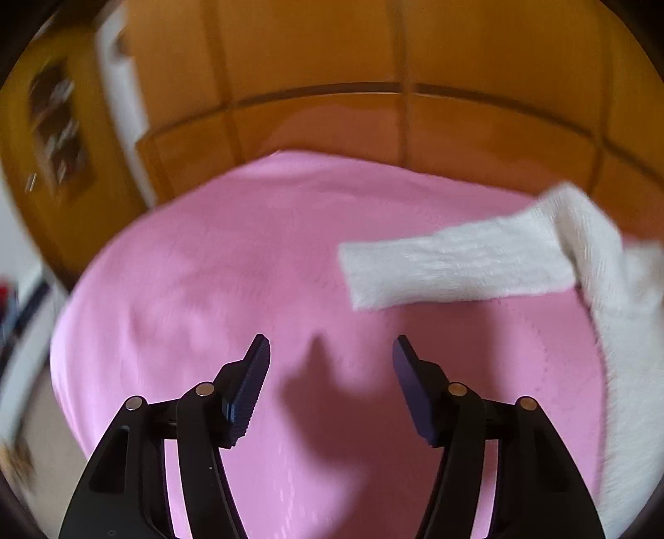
Relative to the camera, the sleeve at pixel (457, 265) sits at a depth of 8.5 inches.
Between point (233, 213) and point (342, 163), the lens is nearest to point (233, 213).
Point (386, 346) appears at a camera distance of 6.7 inches.
